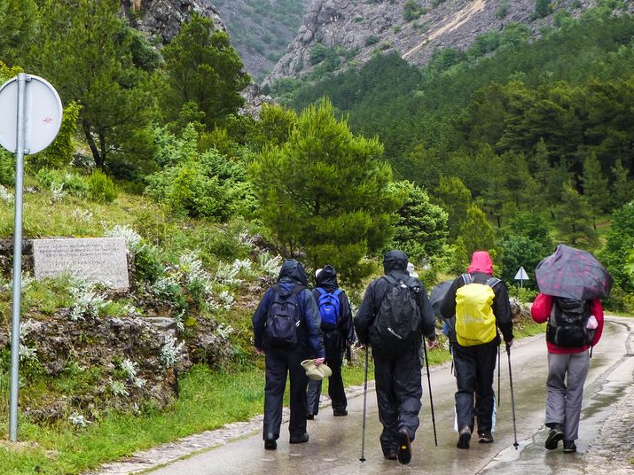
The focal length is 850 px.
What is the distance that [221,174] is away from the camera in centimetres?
2586

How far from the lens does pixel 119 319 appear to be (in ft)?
34.8

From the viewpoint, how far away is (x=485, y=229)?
179 feet

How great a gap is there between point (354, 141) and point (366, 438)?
12995 mm

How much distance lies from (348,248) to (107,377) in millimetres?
11683

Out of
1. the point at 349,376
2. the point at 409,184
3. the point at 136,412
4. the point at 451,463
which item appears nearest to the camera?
the point at 451,463

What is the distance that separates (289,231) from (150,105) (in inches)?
253

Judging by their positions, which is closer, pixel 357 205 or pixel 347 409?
pixel 347 409

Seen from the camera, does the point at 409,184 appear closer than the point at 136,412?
No

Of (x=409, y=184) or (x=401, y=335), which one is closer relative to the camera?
(x=401, y=335)

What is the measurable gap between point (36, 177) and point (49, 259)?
323 inches

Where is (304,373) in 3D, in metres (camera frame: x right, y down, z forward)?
(-0.13, 1.41, 8.85)

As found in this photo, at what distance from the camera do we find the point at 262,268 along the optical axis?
63.4ft

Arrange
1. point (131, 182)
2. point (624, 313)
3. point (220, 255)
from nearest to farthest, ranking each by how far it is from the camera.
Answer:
point (220, 255) < point (131, 182) < point (624, 313)

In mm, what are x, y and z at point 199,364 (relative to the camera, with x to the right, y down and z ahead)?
(-1804, 1969, 13321)

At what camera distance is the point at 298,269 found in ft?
29.1

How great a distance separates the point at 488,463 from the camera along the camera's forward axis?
308 inches

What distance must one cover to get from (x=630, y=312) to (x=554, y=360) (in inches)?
1961

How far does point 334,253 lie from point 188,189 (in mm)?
4601

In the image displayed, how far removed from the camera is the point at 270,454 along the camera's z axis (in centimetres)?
844

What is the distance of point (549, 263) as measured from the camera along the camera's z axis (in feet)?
27.7

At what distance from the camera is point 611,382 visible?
50.4 ft

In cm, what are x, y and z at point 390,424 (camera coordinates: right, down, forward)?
(70, 179, 809)
